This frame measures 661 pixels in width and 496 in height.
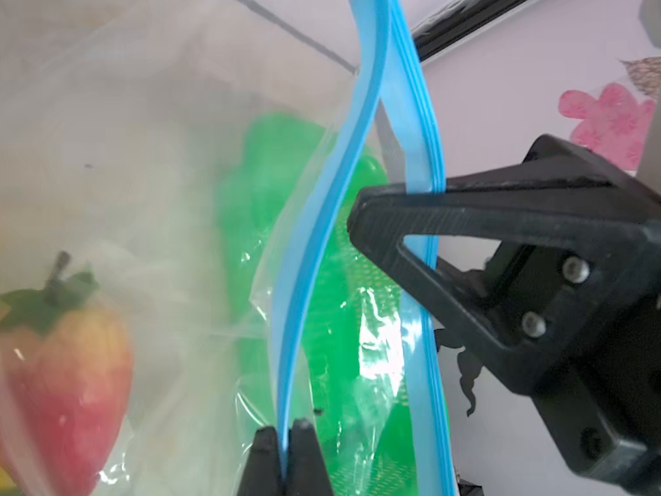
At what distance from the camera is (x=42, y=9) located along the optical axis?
1.155ft

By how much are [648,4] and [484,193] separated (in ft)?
0.218

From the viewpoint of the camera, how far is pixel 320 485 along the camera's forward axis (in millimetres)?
79

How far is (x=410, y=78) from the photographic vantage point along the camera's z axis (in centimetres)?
12.4

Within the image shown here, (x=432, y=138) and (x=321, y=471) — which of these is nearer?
(x=321, y=471)

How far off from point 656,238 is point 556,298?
0.029 meters

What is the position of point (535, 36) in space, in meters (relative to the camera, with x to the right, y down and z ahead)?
(0.339, -0.334, 0.753)

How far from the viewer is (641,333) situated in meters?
0.138

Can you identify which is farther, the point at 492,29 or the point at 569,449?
the point at 492,29

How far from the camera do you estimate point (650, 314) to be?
0.449 ft

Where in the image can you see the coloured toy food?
(52, 393)

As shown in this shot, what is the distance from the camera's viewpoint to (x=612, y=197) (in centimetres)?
13.8

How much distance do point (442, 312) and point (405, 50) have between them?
7.9cm

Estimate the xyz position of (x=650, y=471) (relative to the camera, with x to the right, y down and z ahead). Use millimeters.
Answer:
(86, 56, 137)

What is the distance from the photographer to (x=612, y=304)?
139mm

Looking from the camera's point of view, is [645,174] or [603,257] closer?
[603,257]

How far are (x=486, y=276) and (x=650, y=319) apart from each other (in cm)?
4.8

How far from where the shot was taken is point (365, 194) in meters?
0.140
